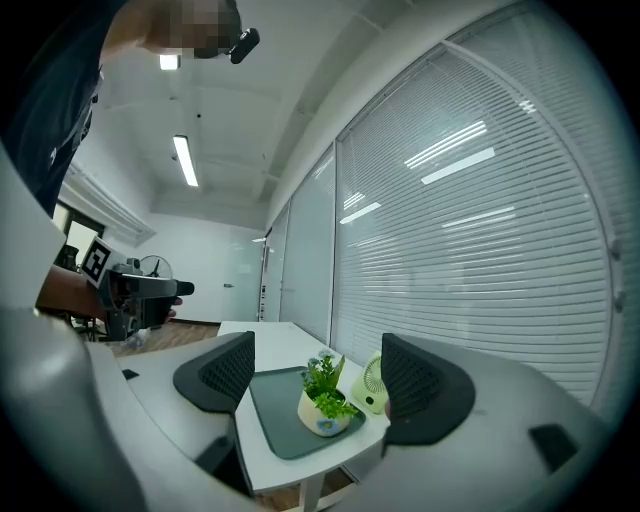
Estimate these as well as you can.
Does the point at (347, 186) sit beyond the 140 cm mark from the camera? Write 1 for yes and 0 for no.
0
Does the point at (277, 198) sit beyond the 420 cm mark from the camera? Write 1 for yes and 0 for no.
0
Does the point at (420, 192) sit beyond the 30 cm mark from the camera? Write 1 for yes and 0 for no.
1
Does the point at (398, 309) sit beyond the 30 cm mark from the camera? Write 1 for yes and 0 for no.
1
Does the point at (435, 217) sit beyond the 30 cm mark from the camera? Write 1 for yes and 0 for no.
1
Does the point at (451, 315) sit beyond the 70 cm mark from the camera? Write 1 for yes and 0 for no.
0
